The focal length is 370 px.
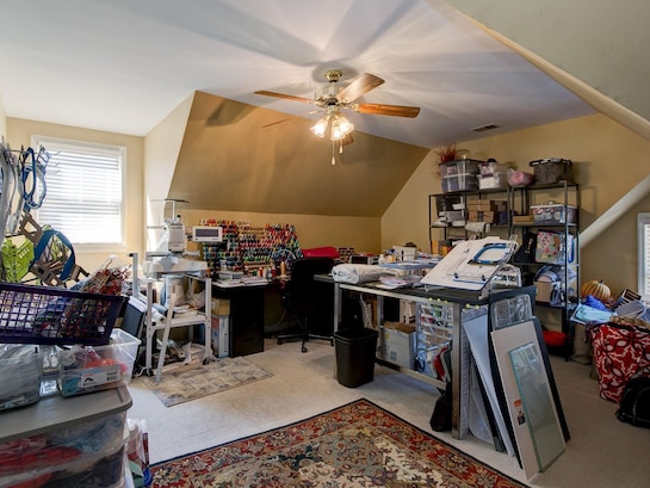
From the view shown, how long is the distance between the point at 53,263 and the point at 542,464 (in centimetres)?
269

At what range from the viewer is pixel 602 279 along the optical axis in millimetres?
4138

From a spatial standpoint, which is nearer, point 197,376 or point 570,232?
point 197,376

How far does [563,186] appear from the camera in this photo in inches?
161

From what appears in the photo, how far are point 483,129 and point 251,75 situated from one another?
2.88 metres

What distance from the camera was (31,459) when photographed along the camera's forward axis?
0.98 metres

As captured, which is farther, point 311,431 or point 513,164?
point 513,164

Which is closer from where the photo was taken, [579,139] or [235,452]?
[235,452]

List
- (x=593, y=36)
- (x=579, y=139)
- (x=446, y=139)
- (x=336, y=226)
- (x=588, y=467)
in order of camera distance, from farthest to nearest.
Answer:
(x=336, y=226) > (x=446, y=139) > (x=579, y=139) > (x=588, y=467) > (x=593, y=36)

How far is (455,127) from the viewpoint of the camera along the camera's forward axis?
4.36 meters

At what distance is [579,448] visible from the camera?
2.29 metres

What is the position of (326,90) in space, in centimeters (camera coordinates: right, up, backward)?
(1, 133, -321)

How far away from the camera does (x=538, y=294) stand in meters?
3.95

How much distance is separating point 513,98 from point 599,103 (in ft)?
4.06

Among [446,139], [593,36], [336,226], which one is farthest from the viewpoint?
[336,226]

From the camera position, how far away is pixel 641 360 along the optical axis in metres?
2.74

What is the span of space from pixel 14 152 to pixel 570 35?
7.98ft

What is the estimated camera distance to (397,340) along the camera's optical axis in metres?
3.18

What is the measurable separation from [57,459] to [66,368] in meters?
0.25

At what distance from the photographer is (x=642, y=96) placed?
1406mm

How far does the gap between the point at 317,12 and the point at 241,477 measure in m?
2.64

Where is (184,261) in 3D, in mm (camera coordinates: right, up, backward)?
(-1406, -179, -3640)

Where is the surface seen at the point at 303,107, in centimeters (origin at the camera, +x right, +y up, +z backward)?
(-22, 139, -378)
